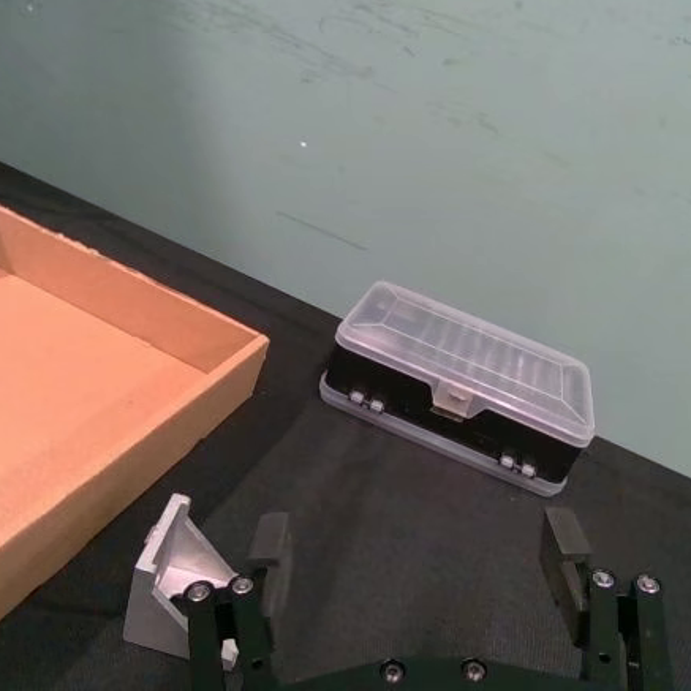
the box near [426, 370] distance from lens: 348 mm.
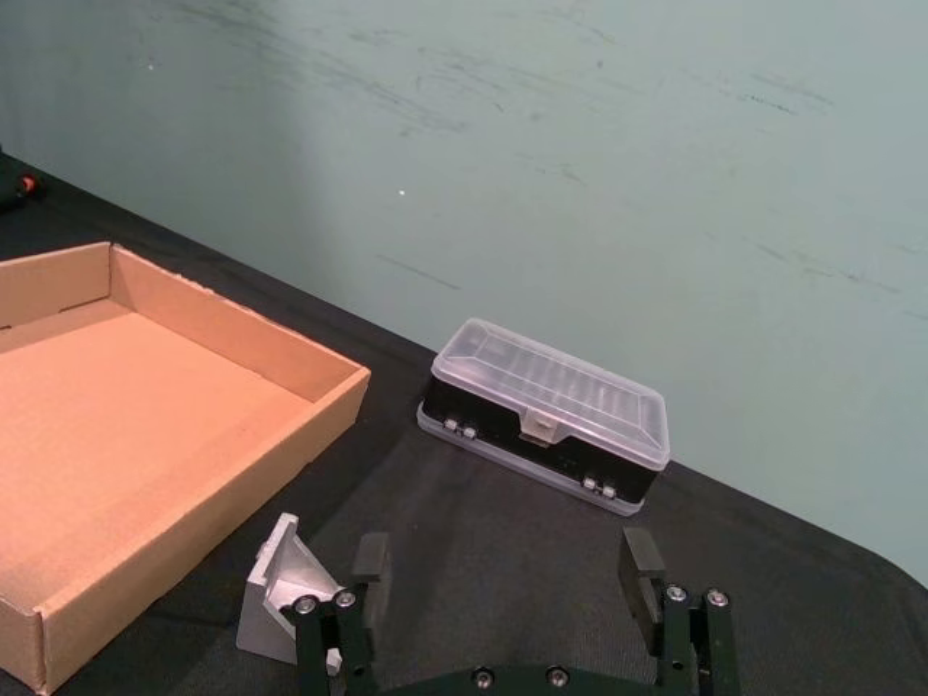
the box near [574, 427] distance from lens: 343 mm.
